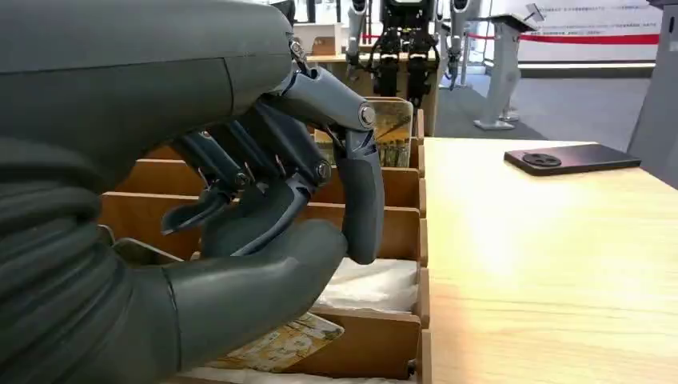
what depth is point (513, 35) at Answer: 291cm
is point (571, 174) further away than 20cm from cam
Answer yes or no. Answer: Yes
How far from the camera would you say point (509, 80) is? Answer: 299cm
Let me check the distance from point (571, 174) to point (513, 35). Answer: 304cm
